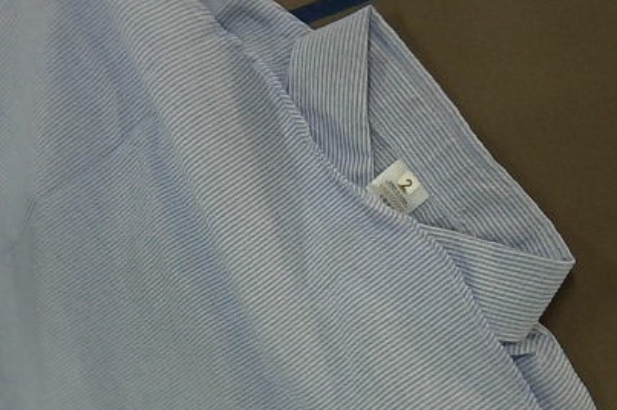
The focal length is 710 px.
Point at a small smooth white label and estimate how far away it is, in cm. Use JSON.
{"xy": [398, 185], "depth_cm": 34.4}
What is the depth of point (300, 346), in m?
0.35
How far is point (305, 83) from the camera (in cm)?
35.5
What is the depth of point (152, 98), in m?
0.36
